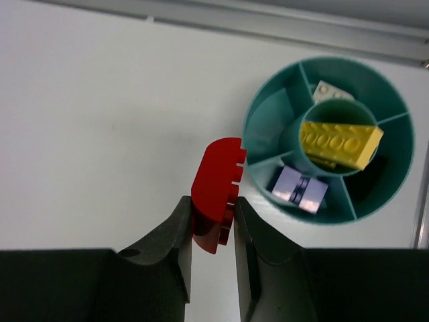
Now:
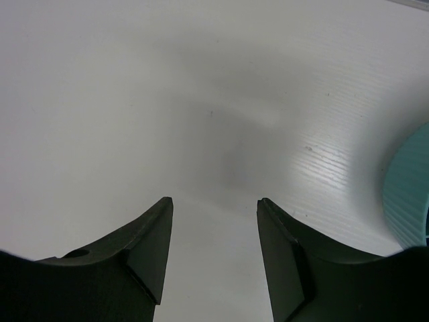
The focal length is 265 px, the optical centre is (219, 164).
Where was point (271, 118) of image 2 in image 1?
[159, 122]
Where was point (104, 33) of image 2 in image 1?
[16, 76]
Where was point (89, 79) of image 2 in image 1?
[4, 115]
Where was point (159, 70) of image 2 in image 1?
[66, 99]
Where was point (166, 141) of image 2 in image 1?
[78, 155]
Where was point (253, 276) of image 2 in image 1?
hidden
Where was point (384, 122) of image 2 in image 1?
[239, 111]
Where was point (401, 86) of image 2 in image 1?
[244, 85]
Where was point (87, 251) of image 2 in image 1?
on the gripper
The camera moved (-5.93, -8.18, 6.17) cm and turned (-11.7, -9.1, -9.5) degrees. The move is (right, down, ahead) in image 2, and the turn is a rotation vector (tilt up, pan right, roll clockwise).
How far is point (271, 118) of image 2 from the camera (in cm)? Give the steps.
Same point in image 1: (159, 122)
Lens distortion: small
Corrected for the turn = (159, 122) rotated by (11.7, 9.1, 9.5) degrees = (212, 59)
Shift in x = 212 - 271 = -59 px
Pixels from centre = 212 - 219 = -7 px
Depth = (focal length * move right - pixels from centre * move ahead) / shift = (265 * (-5.93) - (-7) * 6.17) / (-59) = (-1571.45 - (-43.19)) / (-59) = -1528.26 / (-59) = 25.9 cm
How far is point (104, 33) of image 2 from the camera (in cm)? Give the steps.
Same point in image 1: (16, 76)
Lens distortion: small
Corrected for the turn = (16, 76) rotated by (11.7, 9.1, 9.5) degrees = (80, -7)
Shift in y = -7 - 33 = -40 px
Pixels from centre = -7 - 164 = -171 px
Depth = (focal length * move down - pixels from centre * move ahead) / shift = (265 * (-8.18) - (-171) * 6.17) / (-40) = (-2167.7 - (-1055.07)) / (-40) = -1112.63 / (-40) = 27.8 cm
